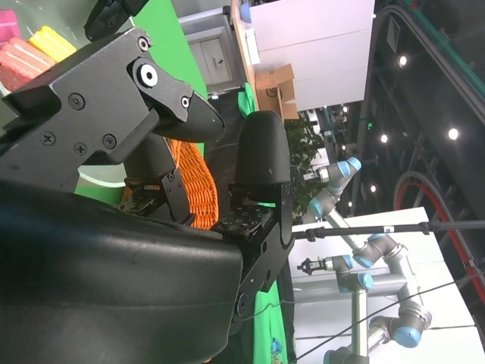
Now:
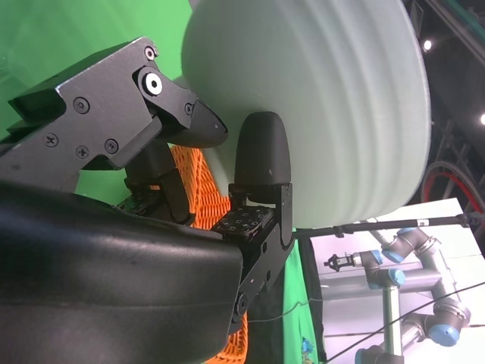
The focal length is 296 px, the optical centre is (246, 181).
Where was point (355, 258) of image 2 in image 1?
[327, 262]
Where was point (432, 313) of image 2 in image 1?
[397, 316]
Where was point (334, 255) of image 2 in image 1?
[307, 259]
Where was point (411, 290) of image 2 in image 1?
[379, 293]
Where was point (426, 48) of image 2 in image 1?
[401, 63]
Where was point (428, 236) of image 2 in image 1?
[396, 242]
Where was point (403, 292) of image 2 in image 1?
[371, 296]
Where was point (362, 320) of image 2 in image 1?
[332, 323]
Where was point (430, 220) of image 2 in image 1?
[395, 227]
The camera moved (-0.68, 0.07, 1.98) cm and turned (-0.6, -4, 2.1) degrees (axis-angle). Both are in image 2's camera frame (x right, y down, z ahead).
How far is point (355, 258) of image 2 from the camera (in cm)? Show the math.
Match in image 1: (327, 262)
Lens distortion: small
With the camera's turn undone = (327, 262) rotated by (0.6, 4, -2.1) degrees = (352, 257)
Shift in x = 352 − 355 = -3 px, too small to triangulate
Estimated depth ≈ 144.6 cm
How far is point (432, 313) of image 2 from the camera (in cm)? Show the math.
Match in image 1: (397, 316)
Lens distortion: small
With the camera's turn undone = (397, 316) rotated by (0.6, 4, -2.1) degrees = (428, 311)
Shift in x = 428 − 432 = -4 px, too small to triangulate
Estimated depth ≈ 147.4 cm
